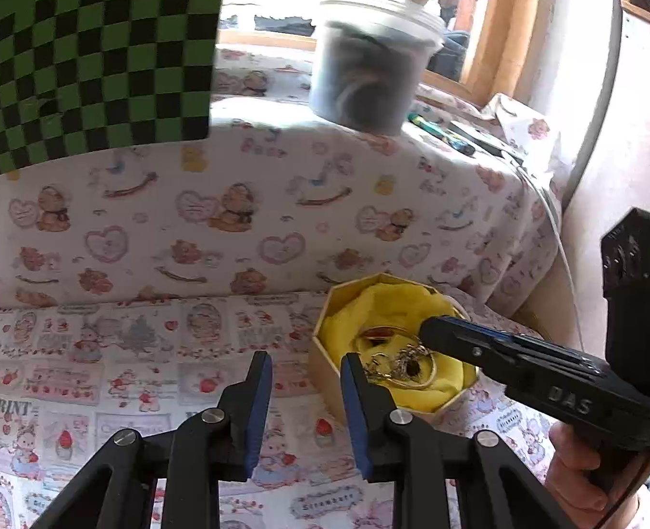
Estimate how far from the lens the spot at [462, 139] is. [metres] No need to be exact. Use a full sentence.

In camera coordinates, the spot at [462, 139] has a depth of 0.25 m.

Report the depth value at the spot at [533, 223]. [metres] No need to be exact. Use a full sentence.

Relative to the camera, the spot at [533, 223] sits at a depth of 0.30 m.

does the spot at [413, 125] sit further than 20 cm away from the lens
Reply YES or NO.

YES.

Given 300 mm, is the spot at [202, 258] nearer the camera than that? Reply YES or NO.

YES.

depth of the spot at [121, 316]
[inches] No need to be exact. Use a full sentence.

In camera coordinates, the spot at [121, 316] has a depth of 8 in.

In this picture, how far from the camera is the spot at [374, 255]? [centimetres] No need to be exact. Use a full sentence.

The camera is separated from the spot at [374, 255] by 26 cm.

